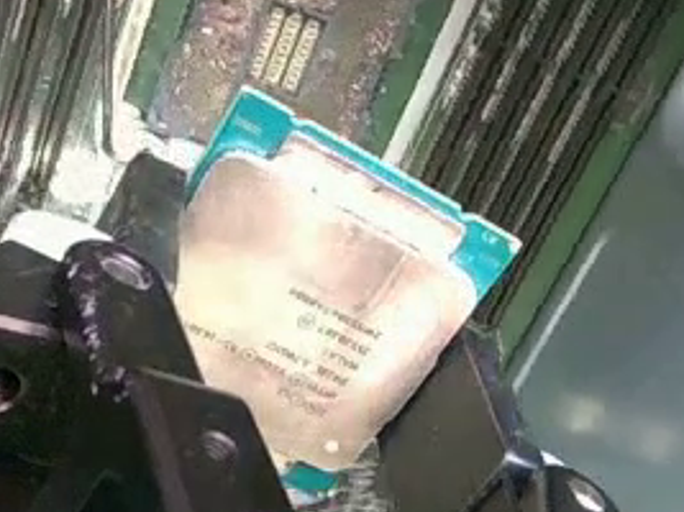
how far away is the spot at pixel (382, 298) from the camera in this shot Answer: 14.6 centimeters
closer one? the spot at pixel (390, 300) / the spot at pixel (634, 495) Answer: The spot at pixel (390, 300)
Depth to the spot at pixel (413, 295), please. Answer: 14.7 centimeters
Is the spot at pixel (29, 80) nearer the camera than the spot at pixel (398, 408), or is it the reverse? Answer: The spot at pixel (398, 408)
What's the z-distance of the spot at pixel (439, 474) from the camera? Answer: 14.2 centimeters
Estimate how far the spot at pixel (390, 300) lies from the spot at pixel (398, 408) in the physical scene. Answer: 1.9 centimeters
